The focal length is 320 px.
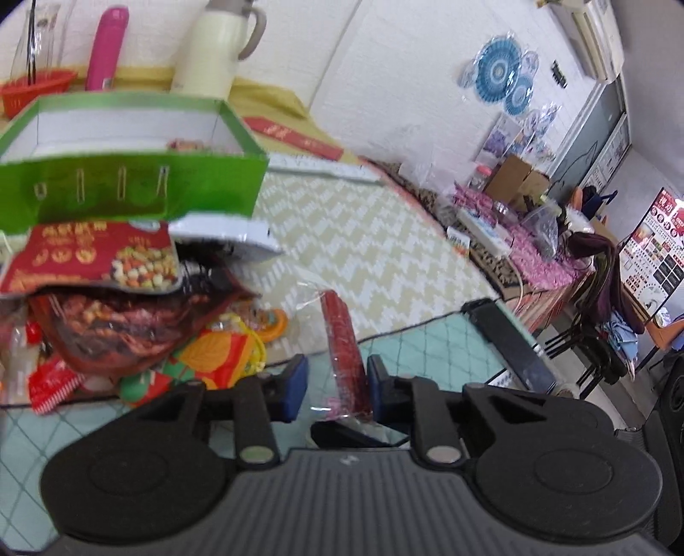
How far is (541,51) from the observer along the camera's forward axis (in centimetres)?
95.6

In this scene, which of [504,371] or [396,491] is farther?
[504,371]

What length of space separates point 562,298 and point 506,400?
5.134 ft

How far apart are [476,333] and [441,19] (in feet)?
3.162

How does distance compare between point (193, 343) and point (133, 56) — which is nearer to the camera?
point (193, 343)

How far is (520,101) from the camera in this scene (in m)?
1.157

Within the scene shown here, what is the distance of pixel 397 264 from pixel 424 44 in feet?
2.755

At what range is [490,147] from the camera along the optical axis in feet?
4.253

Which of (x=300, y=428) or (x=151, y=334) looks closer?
(x=151, y=334)

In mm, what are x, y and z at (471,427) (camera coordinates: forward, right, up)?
(82, 35, -42)

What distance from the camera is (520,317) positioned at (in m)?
0.888

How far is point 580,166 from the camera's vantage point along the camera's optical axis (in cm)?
205.4

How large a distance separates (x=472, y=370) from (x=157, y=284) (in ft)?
0.883

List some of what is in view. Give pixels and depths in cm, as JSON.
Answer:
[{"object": "red snack pack", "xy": [342, 342], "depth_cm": 15.9}, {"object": "teal cloth", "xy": [428, 347], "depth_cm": 27.9}, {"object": "green box", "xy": [128, 193], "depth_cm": 20.5}, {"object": "chevron mat", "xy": [364, 240], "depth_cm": 37.0}]

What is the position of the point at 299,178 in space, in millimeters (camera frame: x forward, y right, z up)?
(429, -75, 150)

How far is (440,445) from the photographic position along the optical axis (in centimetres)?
6.2

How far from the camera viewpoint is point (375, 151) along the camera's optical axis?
1.012 meters

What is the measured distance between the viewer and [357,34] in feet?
2.151
